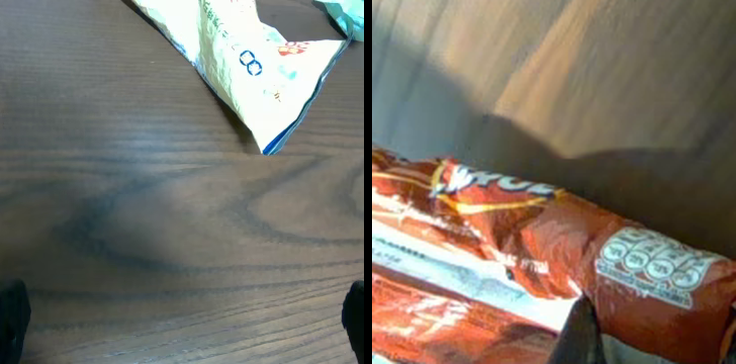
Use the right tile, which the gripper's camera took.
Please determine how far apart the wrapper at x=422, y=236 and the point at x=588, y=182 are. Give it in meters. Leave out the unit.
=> 0.03
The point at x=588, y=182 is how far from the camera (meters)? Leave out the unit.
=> 0.12
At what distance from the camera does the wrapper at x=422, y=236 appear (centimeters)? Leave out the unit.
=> 11
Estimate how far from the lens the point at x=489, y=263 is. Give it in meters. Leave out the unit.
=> 0.11
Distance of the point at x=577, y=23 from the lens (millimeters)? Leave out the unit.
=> 115
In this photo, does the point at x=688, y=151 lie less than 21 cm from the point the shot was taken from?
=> Yes
